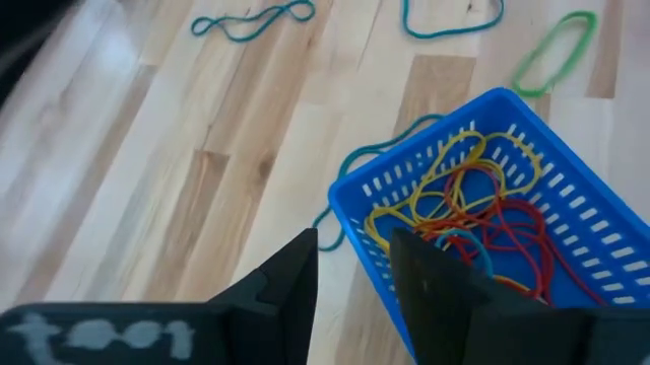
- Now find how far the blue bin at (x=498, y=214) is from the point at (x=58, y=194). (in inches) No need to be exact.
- The distance of the point at (x=58, y=194) from the blue bin at (x=498, y=214) is about 16 in.
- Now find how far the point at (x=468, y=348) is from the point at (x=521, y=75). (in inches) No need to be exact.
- The distance of the point at (x=521, y=75) from the point at (x=468, y=348) is about 9 in.
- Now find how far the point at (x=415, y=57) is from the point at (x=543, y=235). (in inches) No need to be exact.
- The distance of the point at (x=543, y=235) from the point at (x=415, y=57) is about 6 in.
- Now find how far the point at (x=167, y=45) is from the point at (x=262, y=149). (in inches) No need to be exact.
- The distance of the point at (x=262, y=149) from the point at (x=167, y=45) is about 8 in.
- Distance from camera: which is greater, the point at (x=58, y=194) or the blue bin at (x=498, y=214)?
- Comparing how far the point at (x=58, y=194) and the blue bin at (x=498, y=214) are from the camera, the farther is the point at (x=58, y=194).
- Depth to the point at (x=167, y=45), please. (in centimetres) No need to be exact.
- Looking through the camera, the point at (x=167, y=45) is about 36 cm away.
